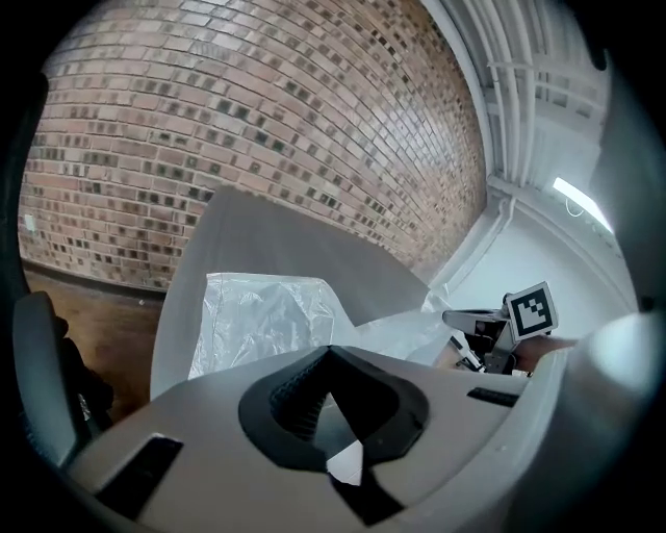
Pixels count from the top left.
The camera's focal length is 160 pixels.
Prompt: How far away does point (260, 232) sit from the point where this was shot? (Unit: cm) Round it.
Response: Around 37cm.

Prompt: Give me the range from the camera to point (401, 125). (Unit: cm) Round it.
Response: It's 67cm away.

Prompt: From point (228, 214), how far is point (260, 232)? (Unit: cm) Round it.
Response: It's about 10cm.

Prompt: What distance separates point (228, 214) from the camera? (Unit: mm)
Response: I'd estimate 354mm.

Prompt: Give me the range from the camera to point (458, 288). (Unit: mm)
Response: The depth is 2269mm.

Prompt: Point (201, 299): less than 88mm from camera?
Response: No.

